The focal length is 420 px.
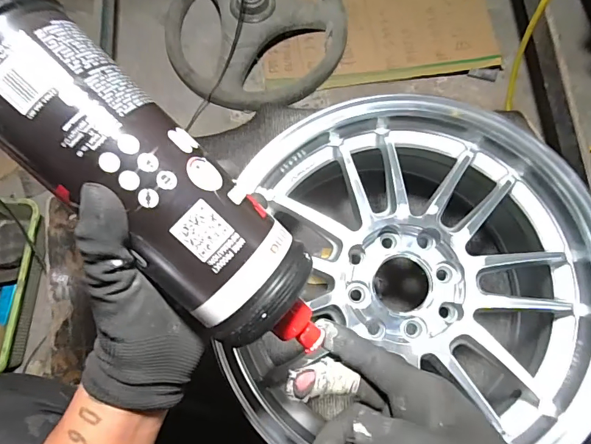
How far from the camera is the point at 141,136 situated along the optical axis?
0.222m

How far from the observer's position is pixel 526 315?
0.563 meters

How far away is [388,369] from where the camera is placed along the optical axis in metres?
0.272

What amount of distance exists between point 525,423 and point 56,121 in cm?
47.1

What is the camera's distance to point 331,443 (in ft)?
0.873

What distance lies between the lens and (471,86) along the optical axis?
945 mm

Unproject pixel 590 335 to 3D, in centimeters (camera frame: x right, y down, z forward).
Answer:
(29.5, 11.4, 41.8)

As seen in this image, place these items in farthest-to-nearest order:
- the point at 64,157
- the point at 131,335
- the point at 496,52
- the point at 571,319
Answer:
the point at 496,52
the point at 571,319
the point at 131,335
the point at 64,157

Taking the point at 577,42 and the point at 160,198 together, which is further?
the point at 577,42

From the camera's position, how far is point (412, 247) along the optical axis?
0.468 m

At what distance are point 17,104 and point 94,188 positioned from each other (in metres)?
0.057

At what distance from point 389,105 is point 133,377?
394 millimetres

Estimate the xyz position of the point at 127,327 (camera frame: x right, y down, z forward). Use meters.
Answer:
(-0.096, 0.061, 0.237)

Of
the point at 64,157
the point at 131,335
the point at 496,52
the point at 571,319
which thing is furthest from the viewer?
the point at 496,52

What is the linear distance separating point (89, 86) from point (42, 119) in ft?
0.093

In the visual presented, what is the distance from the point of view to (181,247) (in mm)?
226

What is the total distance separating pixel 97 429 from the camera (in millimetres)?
247

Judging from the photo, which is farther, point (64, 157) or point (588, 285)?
point (588, 285)

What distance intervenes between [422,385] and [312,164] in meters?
0.291

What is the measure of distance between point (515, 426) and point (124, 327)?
39.0cm

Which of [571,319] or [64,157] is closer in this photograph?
[64,157]

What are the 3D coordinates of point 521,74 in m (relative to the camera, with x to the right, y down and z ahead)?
(0.496, -0.322, 0.930)

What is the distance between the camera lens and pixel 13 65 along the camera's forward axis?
8.12 inches
